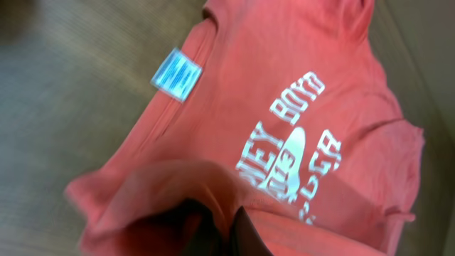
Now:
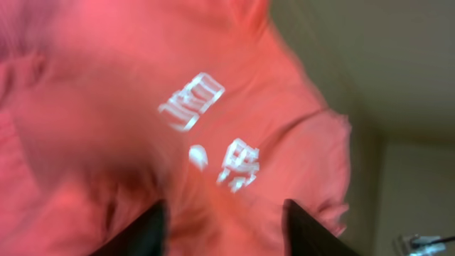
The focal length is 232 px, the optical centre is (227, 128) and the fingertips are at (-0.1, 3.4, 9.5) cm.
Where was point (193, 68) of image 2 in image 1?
[306, 67]
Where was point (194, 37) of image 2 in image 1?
[310, 42]
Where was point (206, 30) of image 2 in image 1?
[319, 37]
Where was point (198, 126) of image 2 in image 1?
[305, 111]
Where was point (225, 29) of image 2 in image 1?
[335, 37]
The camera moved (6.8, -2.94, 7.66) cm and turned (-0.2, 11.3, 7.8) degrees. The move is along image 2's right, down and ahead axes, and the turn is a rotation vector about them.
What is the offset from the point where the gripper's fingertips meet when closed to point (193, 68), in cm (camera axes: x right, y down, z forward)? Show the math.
Same point in image 1: (306, 67)
Lens distortion: small
Corrected for the turn = (306, 67) rotated by (0.2, -11.3, -7.8) degrees = (249, 62)
Shift in x = 249 - 193 = 56 px
Pixels from centre = 249 - 227 = 22 px
Depth = (focal length * move right - pixels from centre * move ahead) / shift = (232 * 6.8 - 22 * 7.66) / 56 = (1577.6 - 168.52) / 56 = 1409.08 / 56 = 25.2 cm
Right of the camera = (x - centre x) * depth / focal length = (193 - 227) * 25.2 / 232 = -3.7 cm
Down from the camera = (y - centre y) * depth / focal length = (68 - 128) * 25.2 / 232 = -6.5 cm
Offset = (right, down, depth) - fingertips = (-3.7, -6.5, 25.2) - (-0.1, 3.4, 9.5) = (-3.6, -9.9, 15.7) cm
Between the fingers? no
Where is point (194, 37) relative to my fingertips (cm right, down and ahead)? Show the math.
Same point in image 1: (310, 42)
Lens distortion: small
Corrected for the turn = (310, 42) rotated by (0.2, -11.3, -7.8) degrees = (250, 38)
Shift in x = 250 - 194 = 56 px
Pixels from centre = 250 - 227 = 23 px
Depth = (focal length * move right - pixels from centre * move ahead) / shift = (232 * 6.8 - 23 * 7.66) / 56 = (1577.6 - 176.18) / 56 = 1401.42 / 56 = 25.0 cm
Right of the camera = (x - centre x) * depth / focal length = (194 - 227) * 25.0 / 232 = -3.6 cm
Down from the camera = (y - centre y) * depth / focal length = (37 - 128) * 25.0 / 232 = -9.8 cm
Offset = (right, down, depth) - fingertips = (-3.6, -9.8, 25.0) - (-0.1, 3.4, 9.5) = (-3.5, -13.2, 15.5) cm
Between the fingers? no
